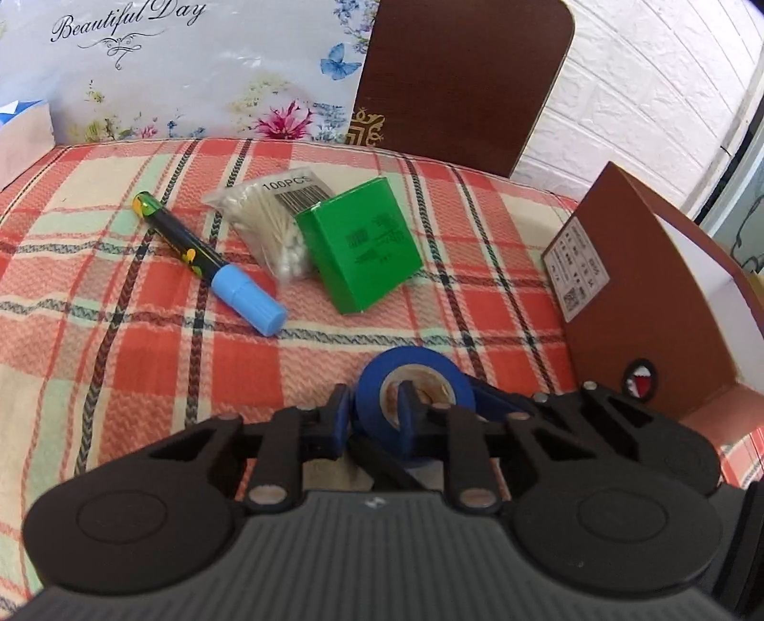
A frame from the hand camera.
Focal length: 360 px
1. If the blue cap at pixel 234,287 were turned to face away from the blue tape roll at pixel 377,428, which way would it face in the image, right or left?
Left.
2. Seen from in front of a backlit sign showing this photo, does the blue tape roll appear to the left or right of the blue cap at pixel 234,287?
Right.
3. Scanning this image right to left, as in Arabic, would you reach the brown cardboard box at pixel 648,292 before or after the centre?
Before.
